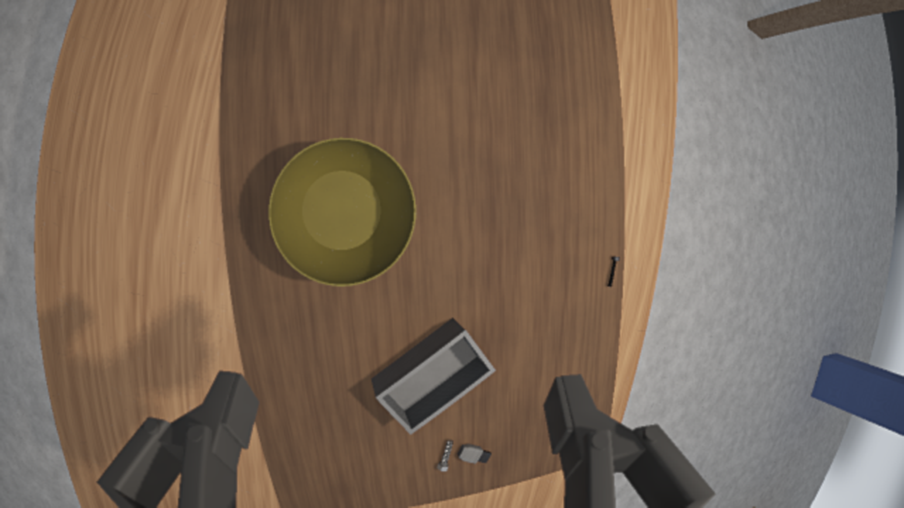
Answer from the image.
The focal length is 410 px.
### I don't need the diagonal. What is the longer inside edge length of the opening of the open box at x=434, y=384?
around 7.8 cm

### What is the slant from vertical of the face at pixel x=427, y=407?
around 1 deg

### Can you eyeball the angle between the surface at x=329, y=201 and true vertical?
around 90 deg

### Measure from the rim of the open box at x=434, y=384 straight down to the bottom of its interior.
around 3.1 cm

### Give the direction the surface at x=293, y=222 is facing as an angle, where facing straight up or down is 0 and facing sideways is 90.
around 58 deg

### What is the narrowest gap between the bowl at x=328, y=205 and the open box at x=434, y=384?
around 7.5 cm

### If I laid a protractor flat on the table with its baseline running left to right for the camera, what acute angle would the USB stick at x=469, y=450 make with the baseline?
around 27 deg

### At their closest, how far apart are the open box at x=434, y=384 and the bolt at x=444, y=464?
around 4.9 cm

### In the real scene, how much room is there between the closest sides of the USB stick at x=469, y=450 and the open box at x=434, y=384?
around 6.5 cm

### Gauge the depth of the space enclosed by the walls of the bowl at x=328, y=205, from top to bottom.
around 4.0 cm

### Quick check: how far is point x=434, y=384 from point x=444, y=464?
around 8.6 cm

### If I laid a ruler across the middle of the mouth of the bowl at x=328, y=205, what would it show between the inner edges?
around 9.5 cm

